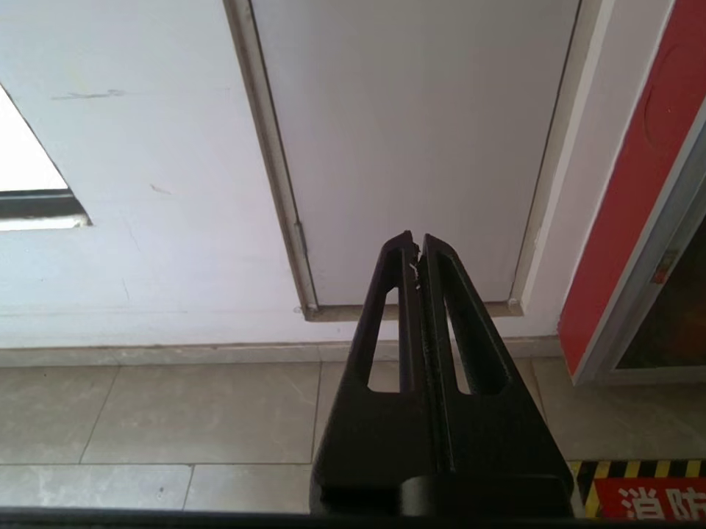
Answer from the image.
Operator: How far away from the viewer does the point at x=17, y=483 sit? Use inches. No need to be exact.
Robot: About 48 in
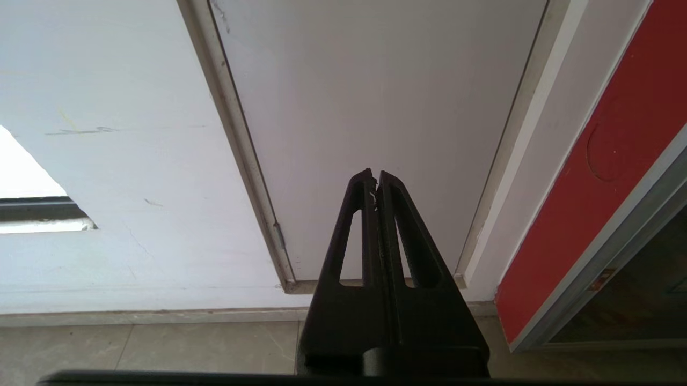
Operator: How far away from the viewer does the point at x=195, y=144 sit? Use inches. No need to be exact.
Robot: About 26 in
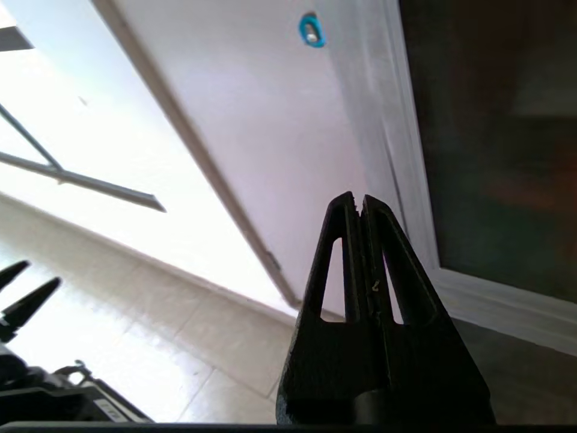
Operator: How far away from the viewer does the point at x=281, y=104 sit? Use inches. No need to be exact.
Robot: About 29 in
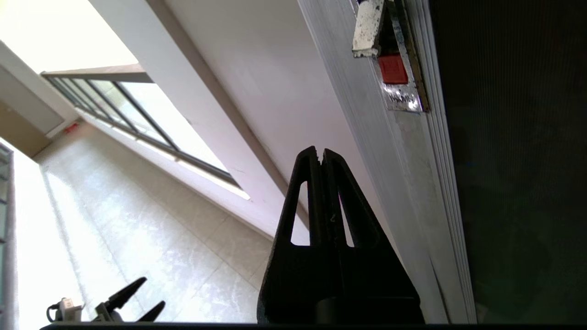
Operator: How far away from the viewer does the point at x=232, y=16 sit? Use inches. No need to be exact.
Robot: About 23 in
